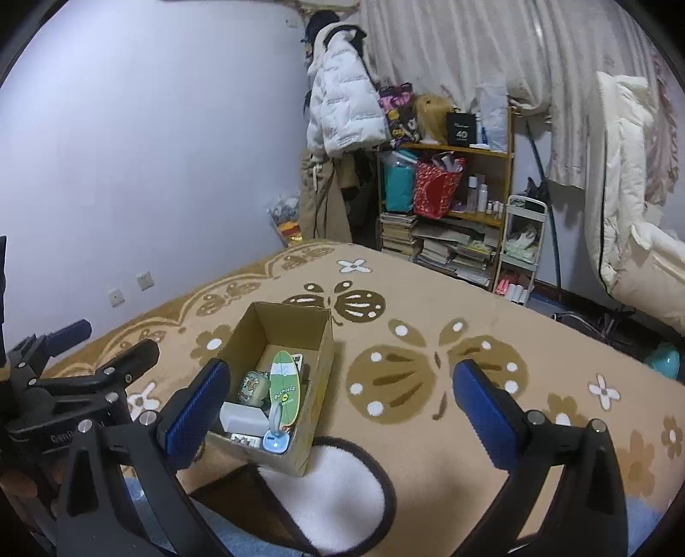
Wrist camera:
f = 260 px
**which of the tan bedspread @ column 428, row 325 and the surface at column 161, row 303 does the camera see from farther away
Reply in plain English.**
The surface at column 161, row 303 is more distant.

